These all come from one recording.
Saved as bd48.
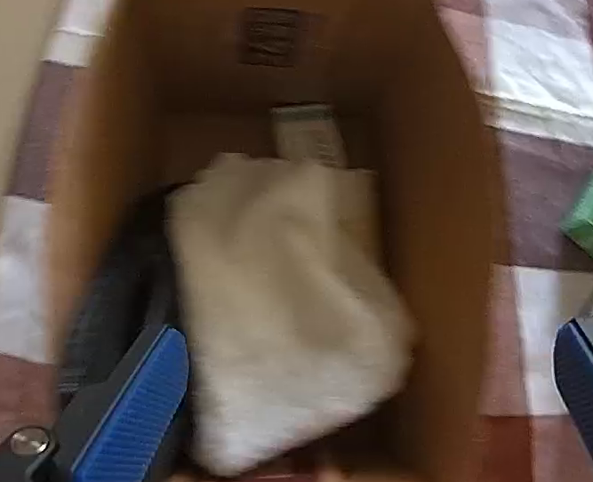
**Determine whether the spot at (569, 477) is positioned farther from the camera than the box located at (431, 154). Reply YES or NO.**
YES

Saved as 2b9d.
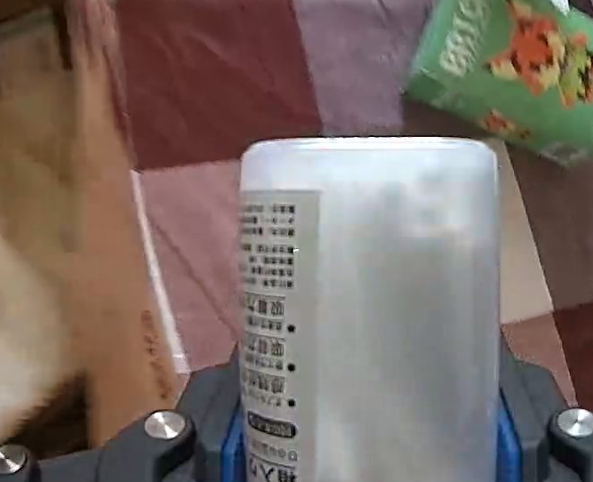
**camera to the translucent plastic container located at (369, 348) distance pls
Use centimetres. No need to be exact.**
8 cm

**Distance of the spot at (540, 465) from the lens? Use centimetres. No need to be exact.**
8 cm

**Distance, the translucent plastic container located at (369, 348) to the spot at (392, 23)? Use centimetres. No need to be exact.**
28 cm

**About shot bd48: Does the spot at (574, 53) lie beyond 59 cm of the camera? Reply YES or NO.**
NO

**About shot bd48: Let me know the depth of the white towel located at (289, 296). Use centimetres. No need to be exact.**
25 cm

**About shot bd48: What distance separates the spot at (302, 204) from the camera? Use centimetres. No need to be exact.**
27 cm

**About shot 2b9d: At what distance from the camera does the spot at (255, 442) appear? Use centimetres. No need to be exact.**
9 cm

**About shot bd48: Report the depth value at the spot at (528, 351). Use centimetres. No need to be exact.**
36 cm

